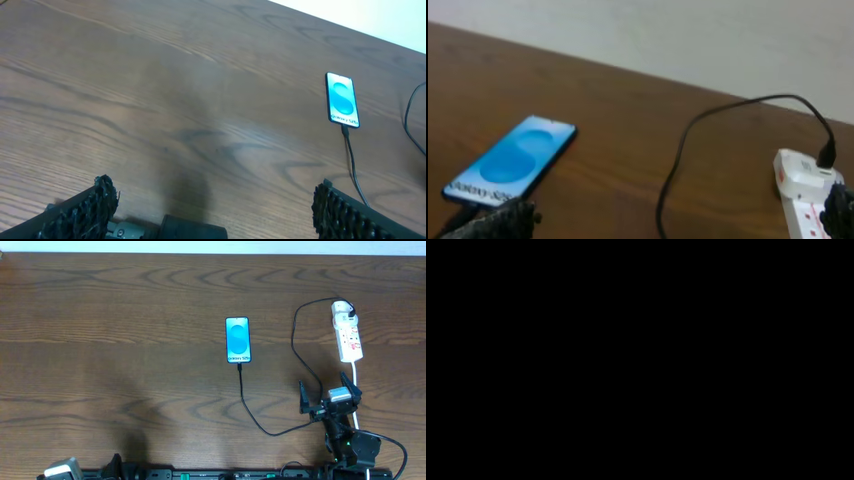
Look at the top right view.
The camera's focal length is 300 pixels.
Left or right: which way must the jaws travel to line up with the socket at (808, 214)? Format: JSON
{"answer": "right"}
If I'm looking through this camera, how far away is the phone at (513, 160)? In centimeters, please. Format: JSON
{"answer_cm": 33.7}
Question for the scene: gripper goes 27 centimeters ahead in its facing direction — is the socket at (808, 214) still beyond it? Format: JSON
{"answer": false}
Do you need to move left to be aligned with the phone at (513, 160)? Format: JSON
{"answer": true}
